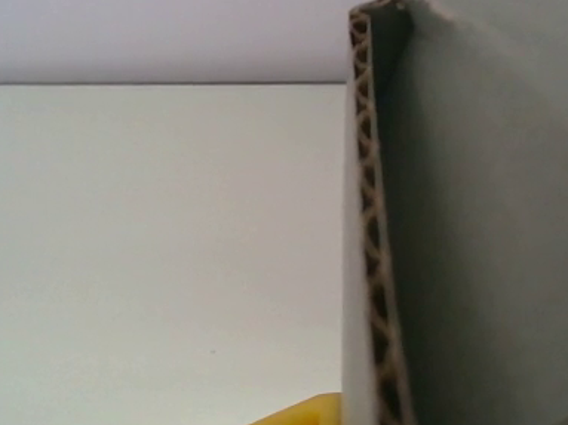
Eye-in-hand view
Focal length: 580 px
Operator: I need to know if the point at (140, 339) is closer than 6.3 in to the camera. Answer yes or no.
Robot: no
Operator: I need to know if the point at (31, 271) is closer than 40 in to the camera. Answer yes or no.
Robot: yes
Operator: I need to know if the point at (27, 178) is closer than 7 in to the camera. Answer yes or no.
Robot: no
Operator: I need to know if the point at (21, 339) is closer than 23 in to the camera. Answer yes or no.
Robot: yes
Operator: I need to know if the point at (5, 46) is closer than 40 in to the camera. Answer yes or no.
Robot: yes
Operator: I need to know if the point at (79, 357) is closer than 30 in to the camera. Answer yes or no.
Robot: yes
